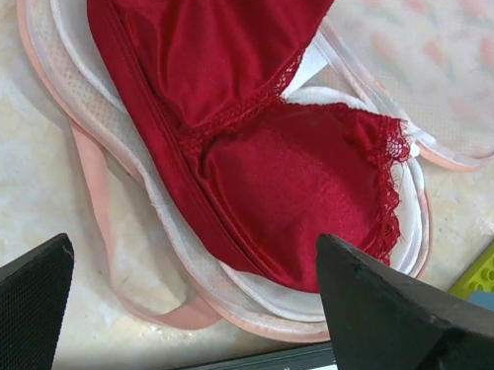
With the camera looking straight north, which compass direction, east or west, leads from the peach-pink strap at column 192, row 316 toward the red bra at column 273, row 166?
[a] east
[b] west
[a] east
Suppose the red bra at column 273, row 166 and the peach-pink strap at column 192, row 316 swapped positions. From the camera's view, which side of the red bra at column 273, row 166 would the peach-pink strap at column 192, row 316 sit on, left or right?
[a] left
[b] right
[b] right
